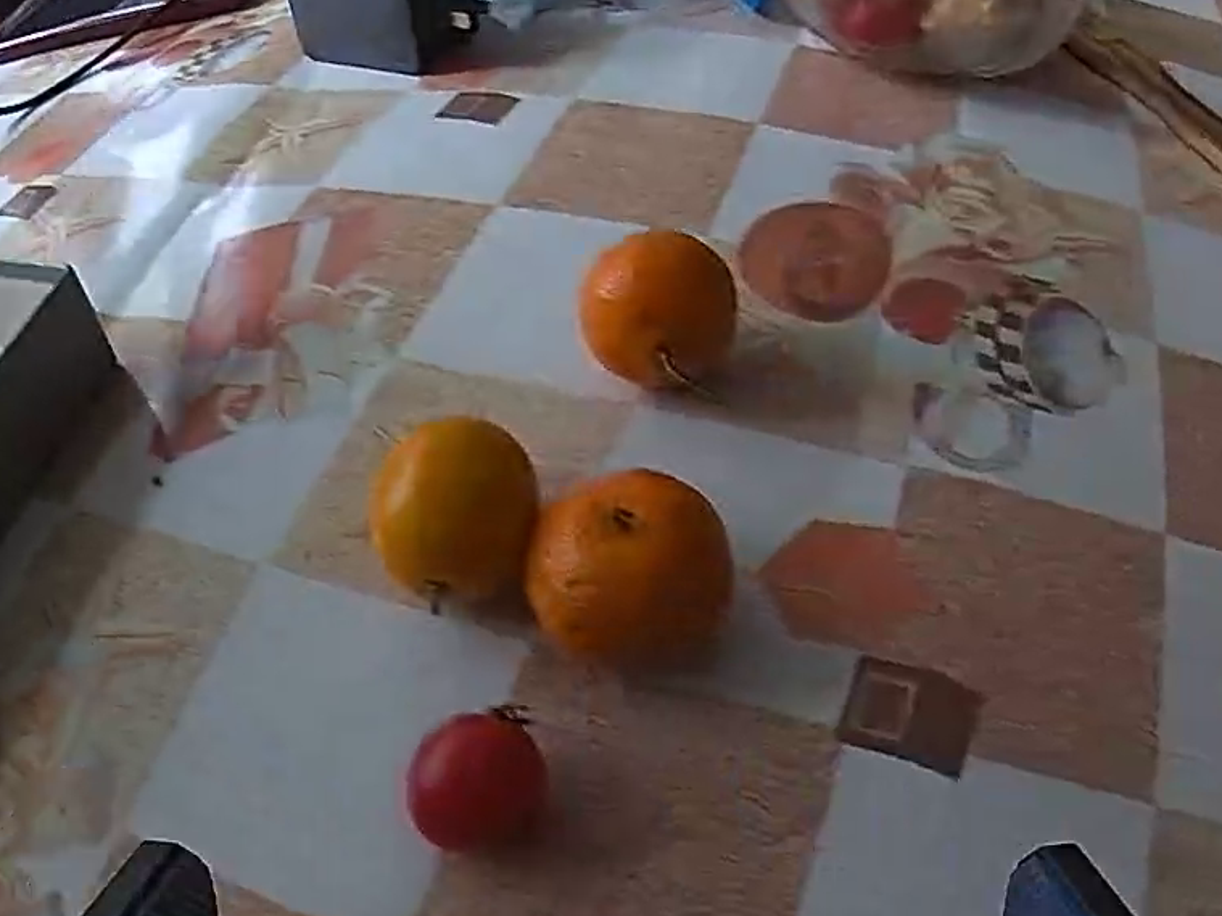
**Question:** If the black charger near (382, 2) must end up exactly halfway across the photo, which way does it travel, left or right?
**Answer:** right

**Question:** If you read the photo like a line of Hebrew text, does the black charger near (382, 2) come before or after the middle?
**Answer:** after

**Question:** In a depth image where larger numbers mean farther from the camera, which would have the larger value, the red tomato near (478, 783) or the black charger near (382, 2)?
**Answer:** the black charger

